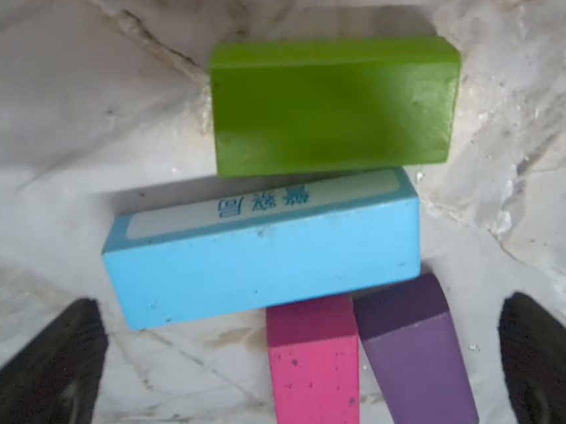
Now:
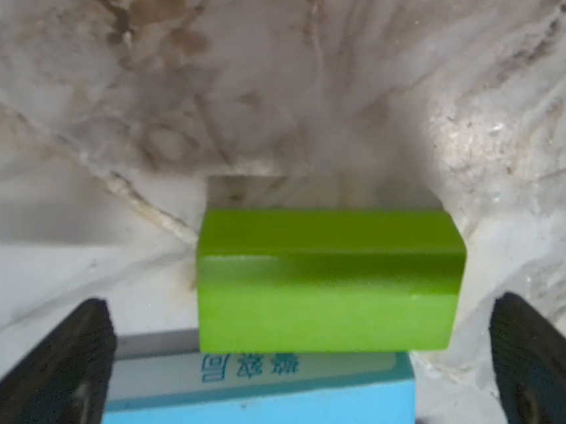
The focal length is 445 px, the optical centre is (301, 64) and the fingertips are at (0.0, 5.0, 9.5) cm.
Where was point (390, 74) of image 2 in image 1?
out of view
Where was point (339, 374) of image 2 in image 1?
[347, 199]
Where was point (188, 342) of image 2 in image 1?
[204, 190]
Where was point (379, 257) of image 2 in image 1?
[381, 66]
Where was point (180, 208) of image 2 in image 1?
[189, 46]
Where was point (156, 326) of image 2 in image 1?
[173, 175]
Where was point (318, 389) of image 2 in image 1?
[329, 212]
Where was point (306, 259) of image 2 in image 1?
[314, 72]
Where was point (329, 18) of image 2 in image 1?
out of view
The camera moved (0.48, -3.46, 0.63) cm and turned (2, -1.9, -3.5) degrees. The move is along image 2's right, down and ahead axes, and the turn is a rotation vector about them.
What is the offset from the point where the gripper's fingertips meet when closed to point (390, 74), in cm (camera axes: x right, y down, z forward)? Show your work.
In image 1: out of view, so can't triangulate
Depth: about 9.9 cm
Right of the camera = (x - centre x) * depth / focal length = (390 - 301) * 9.9 / 445 = 2.0 cm
Down from the camera = (y - centre y) * depth / focal length = (74 - 64) * 9.9 / 445 = 0.2 cm
From the fingertips = (right, down, depth) - fingertips = (2.0, 0.2, 9.9) - (0.0, 5.0, 9.5) = (2.0, -4.8, 0.4) cm
Between the fingers? no
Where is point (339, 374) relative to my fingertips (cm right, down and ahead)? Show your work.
In image 1: (347, 199)
Lens distortion: small
With the camera's turn undone = (347, 199) rotated by (-2, 1.9, 3.5) degrees = (354, 220)
Parallax in y = 220 - 374 = -154 px
Pixels from centre = 220 - 64 = 156 px
Depth = (focal length * move down - pixels from centre * move ahead) / parallax = (445 * (-3.46) - 156 * 0.63) / (-154) = (-1539.7 - 98.28) / (-154) = -1637.98 / (-154) = 10.6 cm
Right of the camera: about 0.9 cm
Down from the camera: about 6.9 cm
From the fingertips = (right, down, depth) - fingertips = (0.9, 6.9, 10.6) - (0.0, 5.0, 9.5) = (0.9, 1.9, 1.1) cm
Between the fingers? no
